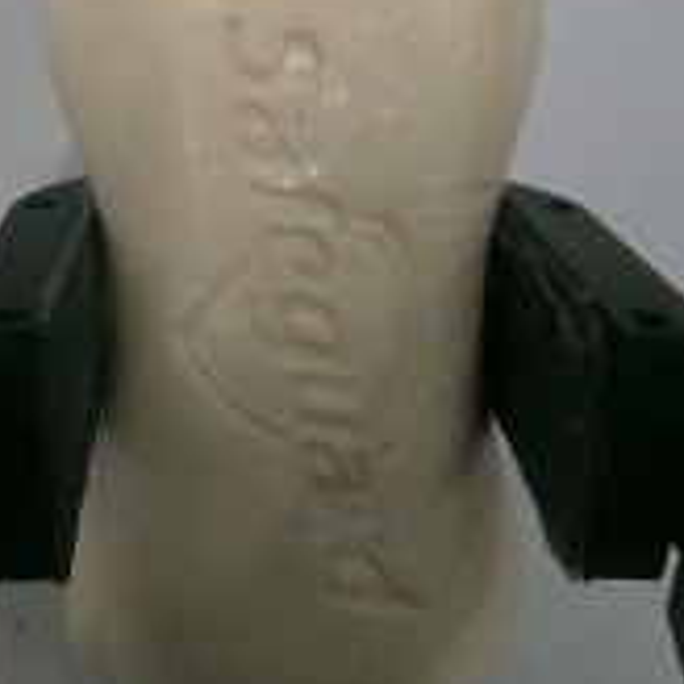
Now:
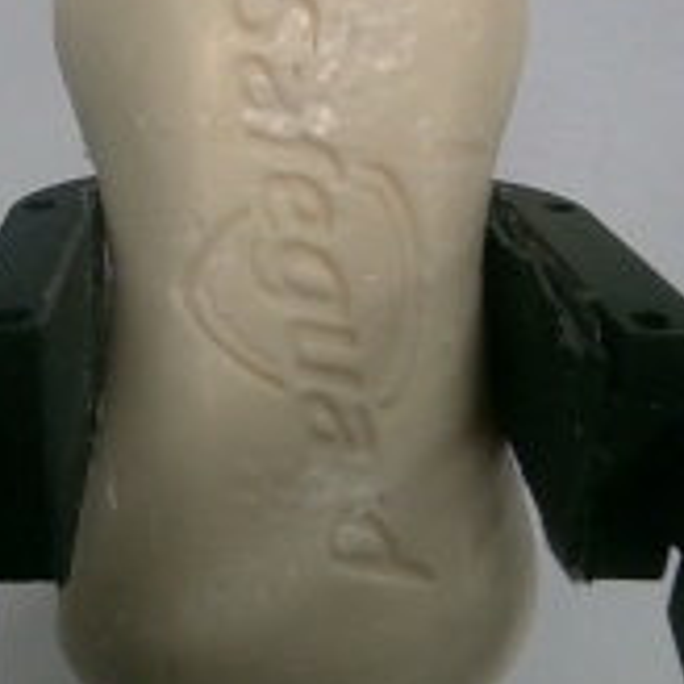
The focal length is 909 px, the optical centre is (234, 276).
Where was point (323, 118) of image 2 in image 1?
moved
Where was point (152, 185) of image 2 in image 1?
moved
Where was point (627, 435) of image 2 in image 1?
on the gripper
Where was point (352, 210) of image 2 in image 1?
moved
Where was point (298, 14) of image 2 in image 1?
moved
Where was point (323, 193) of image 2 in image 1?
moved
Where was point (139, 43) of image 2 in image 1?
moved
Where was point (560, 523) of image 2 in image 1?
on the gripper
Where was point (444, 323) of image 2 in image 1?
moved
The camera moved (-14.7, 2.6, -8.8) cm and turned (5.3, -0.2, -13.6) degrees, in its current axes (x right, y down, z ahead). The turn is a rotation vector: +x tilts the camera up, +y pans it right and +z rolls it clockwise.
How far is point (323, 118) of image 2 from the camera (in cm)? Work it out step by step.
Match in image 1: it moved, so can't triangulate
Estimated depth ≈ 9.1 cm
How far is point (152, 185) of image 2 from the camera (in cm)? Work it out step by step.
Match in image 1: it moved, so can't triangulate
Estimated depth ≈ 9.3 cm
